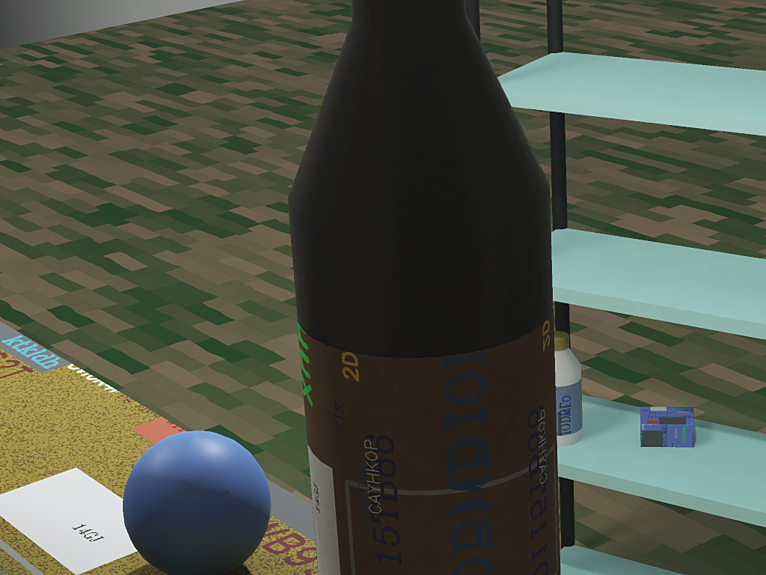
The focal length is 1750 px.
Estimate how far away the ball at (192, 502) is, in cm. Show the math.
Real span ≈ 5.5 cm
Opposite edges: (123, 502), (270, 502)
Span in pixels = 270 − 123 = 147 px
Depth = focal length × real span ÷ span in pixels = 1750 × 5.5 ÷ 147 = 65.5 cm
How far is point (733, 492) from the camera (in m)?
2.00
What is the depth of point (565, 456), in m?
2.12
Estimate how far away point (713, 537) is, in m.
2.40
